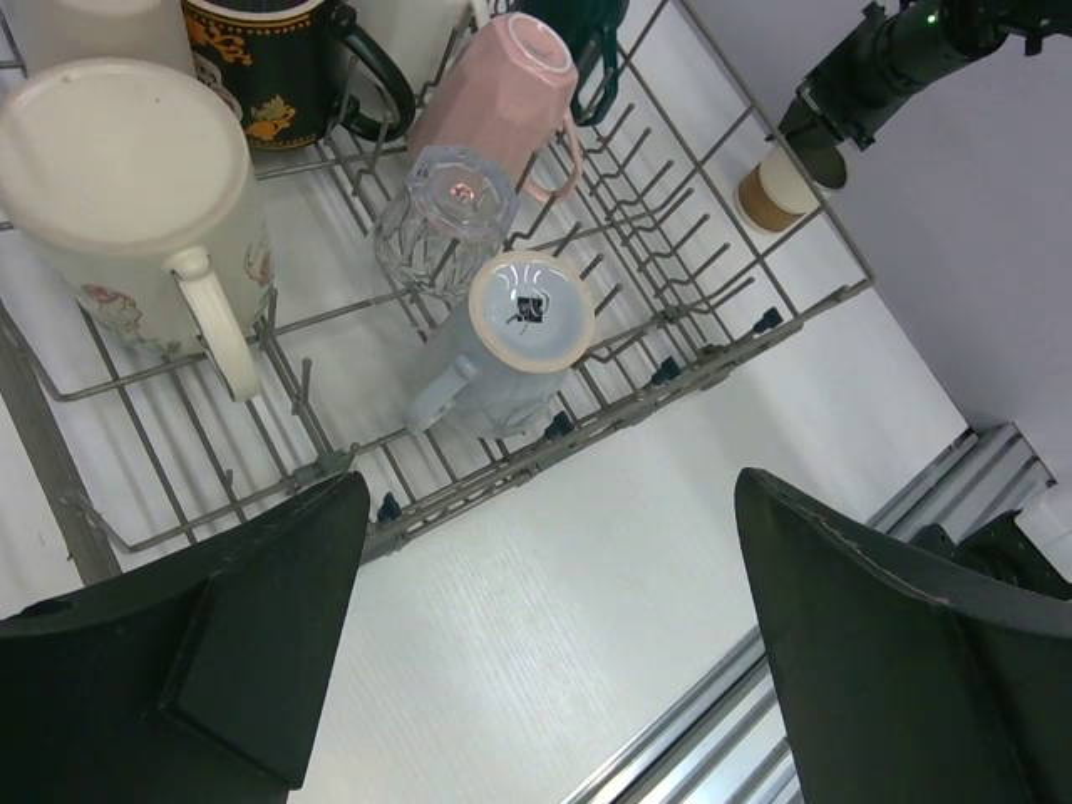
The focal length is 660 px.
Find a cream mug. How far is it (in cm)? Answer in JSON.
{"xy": [134, 186], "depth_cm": 27.7}
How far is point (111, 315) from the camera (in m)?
0.318
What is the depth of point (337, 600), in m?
0.131
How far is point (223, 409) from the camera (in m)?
0.388
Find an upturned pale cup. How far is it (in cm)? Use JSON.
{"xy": [513, 335], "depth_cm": 32.7}
